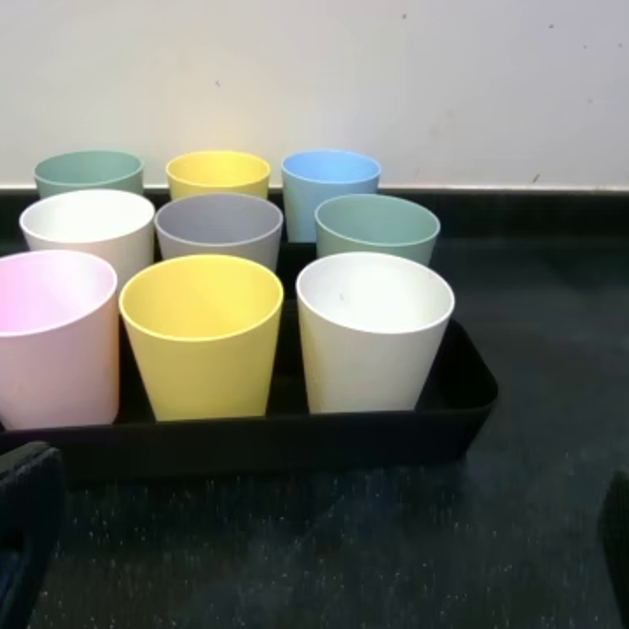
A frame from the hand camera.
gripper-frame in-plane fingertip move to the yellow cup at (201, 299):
left by 2.6 inches and down by 2.0 inches
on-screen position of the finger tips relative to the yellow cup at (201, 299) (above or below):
below
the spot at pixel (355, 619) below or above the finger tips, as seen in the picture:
below
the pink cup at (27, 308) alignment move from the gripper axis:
left by 6.0 inches and down by 1.9 inches
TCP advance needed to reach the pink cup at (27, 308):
6.9 inches
